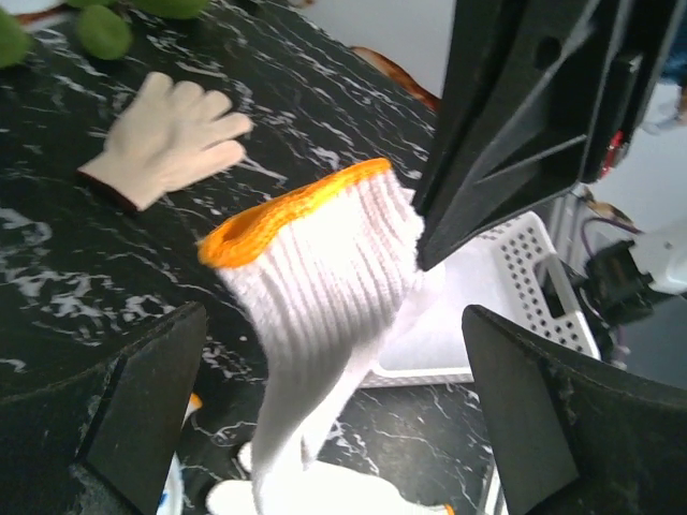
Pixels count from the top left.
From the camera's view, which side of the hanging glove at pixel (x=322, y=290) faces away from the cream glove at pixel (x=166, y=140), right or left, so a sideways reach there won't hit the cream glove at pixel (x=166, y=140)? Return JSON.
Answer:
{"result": "right"}
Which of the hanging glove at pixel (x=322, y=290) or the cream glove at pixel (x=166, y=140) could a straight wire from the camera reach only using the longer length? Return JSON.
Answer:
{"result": "the cream glove"}
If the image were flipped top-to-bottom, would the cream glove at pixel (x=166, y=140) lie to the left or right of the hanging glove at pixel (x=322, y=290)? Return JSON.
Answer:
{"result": "left"}
